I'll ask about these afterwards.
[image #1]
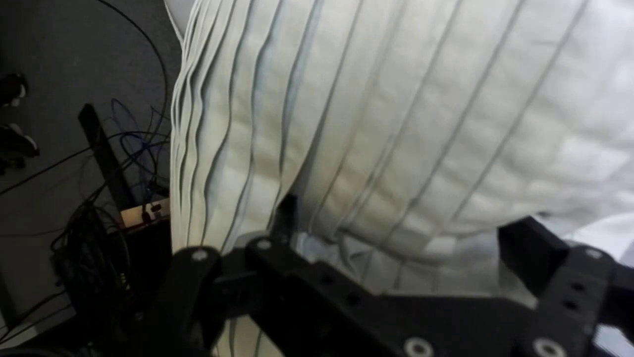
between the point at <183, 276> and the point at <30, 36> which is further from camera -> the point at <30, 36>
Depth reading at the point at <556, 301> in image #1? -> 8 cm
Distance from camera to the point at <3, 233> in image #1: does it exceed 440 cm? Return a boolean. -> false
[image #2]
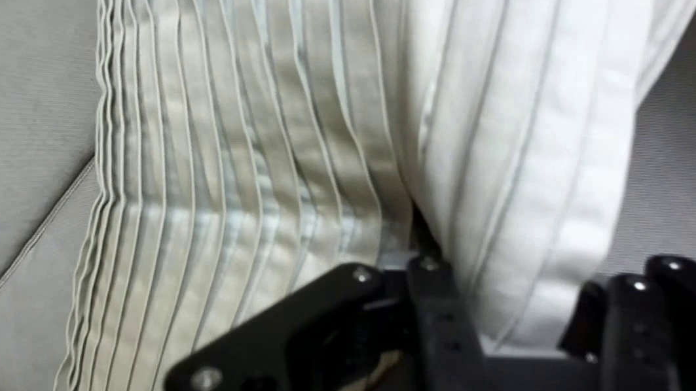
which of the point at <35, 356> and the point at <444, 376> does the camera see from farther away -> the point at <35, 356>
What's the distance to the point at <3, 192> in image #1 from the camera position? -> 206 cm
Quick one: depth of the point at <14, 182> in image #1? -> 197 cm
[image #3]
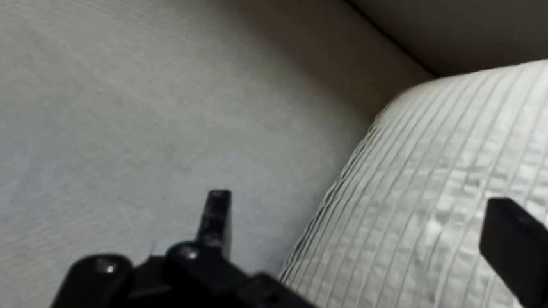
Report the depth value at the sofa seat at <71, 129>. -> 47 cm
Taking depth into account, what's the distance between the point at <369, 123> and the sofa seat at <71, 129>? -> 32 cm
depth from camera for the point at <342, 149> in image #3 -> 53 cm
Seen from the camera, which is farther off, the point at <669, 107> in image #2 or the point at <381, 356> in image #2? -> the point at <669, 107> in image #2
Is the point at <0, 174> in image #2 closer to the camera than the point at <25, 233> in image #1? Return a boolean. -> true
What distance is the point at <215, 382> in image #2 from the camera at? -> 8 cm
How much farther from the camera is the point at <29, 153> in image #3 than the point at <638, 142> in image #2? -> 18 cm
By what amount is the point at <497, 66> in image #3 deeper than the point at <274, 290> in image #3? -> 40 cm
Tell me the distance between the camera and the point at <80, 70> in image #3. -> 49 cm
